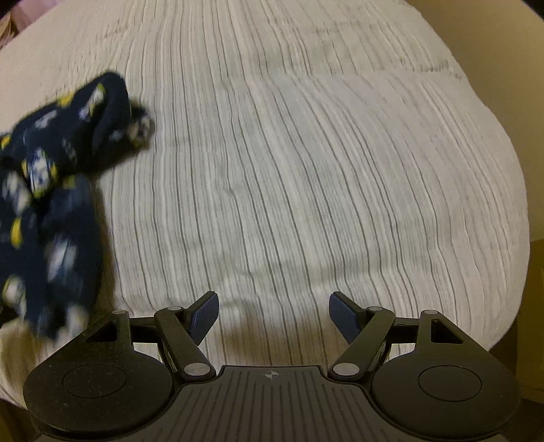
> Work out whether the striped bedspread at [306, 170] or the spot at [204, 123] is the more distant one.
the spot at [204, 123]
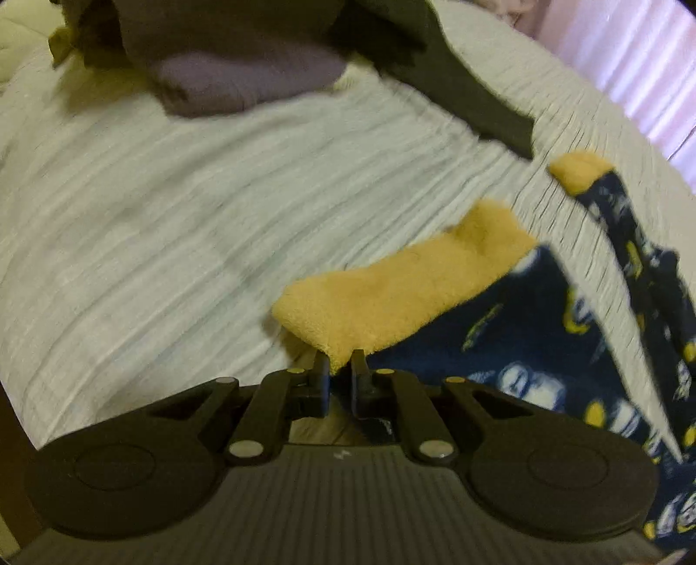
> Work out whether the spot at [145, 473] or the striped bedspread at [174, 226] is the more distant one.
the striped bedspread at [174, 226]
